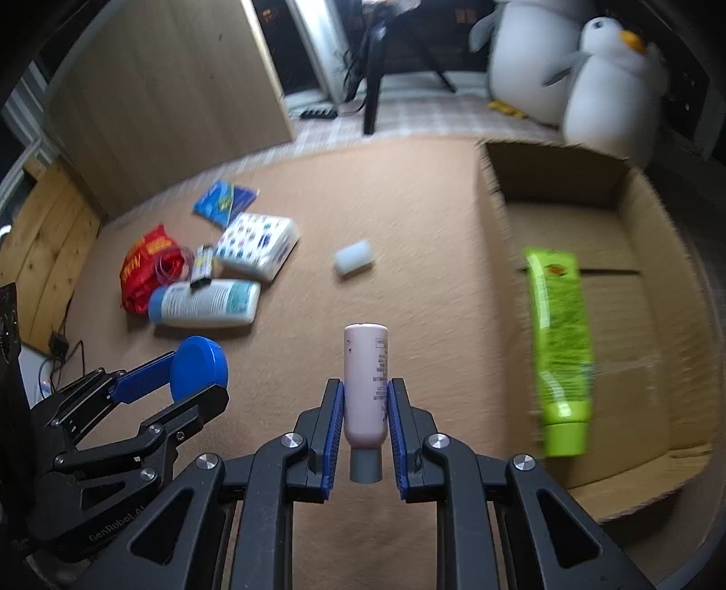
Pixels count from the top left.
<question>quick q: point 127,353 under 60 cm from the cam? Return JSON.</question>
<answer>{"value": true}</answer>
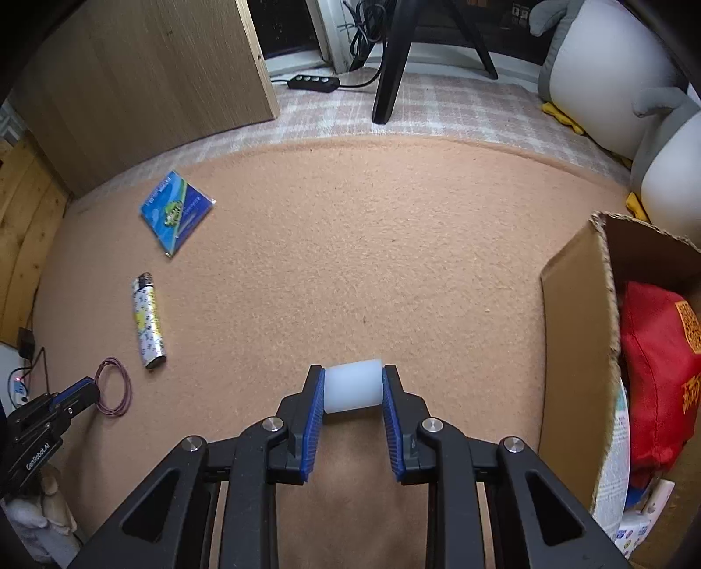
<question>quick q: point 394,310 under 20 cm from the cam? Return JSON.</question>
<answer>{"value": true}</answer>
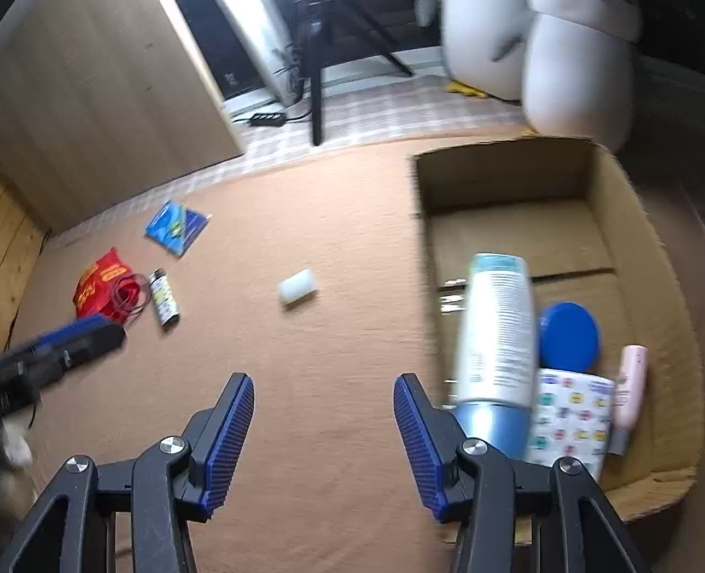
<question>quick q: point 531,280 under 47 cm from the cam? Return JSON.</question>
<answer>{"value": true}</answer>
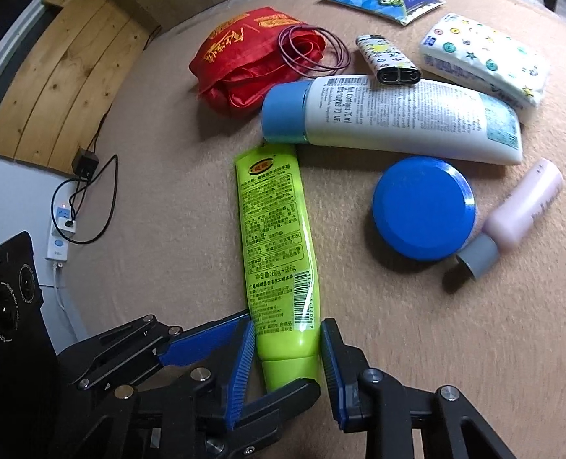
<question>quick q: point 191,262 under 34 cm from the cam? Return JSON.</question>
<answer>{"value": true}</answer>
